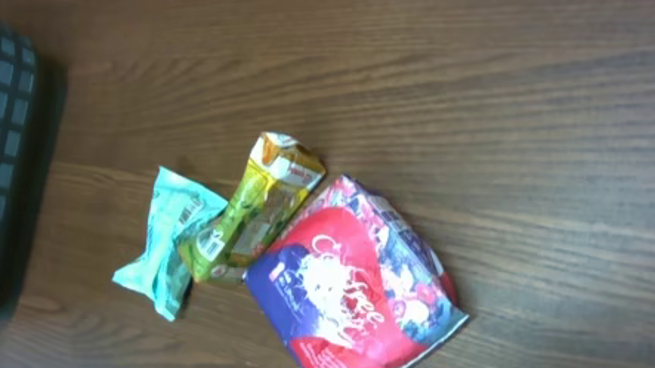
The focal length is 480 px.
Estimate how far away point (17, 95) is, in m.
0.52
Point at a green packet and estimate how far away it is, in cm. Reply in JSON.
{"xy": [284, 173], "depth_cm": 37.5}
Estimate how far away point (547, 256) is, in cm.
33.3
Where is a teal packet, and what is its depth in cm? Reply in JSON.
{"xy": [189, 204], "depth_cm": 44.4}
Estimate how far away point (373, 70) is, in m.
0.40
